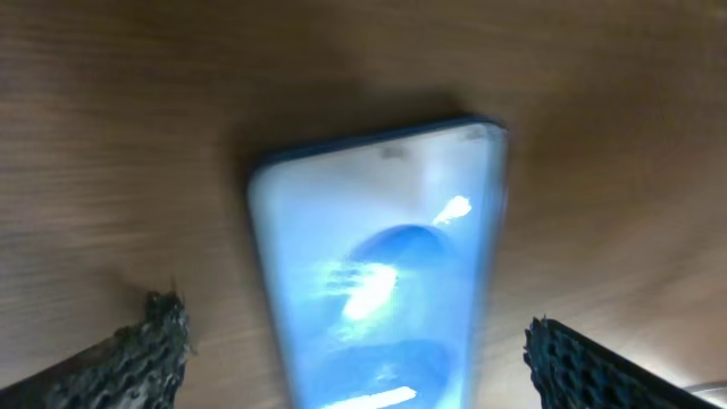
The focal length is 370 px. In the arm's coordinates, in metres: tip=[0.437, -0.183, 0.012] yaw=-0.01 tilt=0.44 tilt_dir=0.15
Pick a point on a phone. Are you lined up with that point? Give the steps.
Phone: at (377, 206)
Going straight down, the gripper lands at: (326, 282)
Gap right in the picture ≈ 0.017 m
Gap up in the picture ≈ 0.023 m
Picture right, in the arm's axes = (cos(yaw), sin(yaw)) = (cos(-0.01), sin(-0.01)) = (1.000, -0.010)
Picture up, in the arm's axes = (-sin(yaw), cos(yaw)) = (0.010, 1.000)
Move = gap right × picture right + gap up × picture up = 0.017 × (1.000, -0.010) + 0.023 × (0.010, 1.000) = (0.017, 0.023) m
New position = tip + move = (0.437, -0.183) + (0.017, 0.023) = (0.454, -0.160) m
Distance to move = √(0.017² + 0.023²) = 0.029 m
Lined up (within 0.02 m)? 0.029 ≥ 0.02, so no
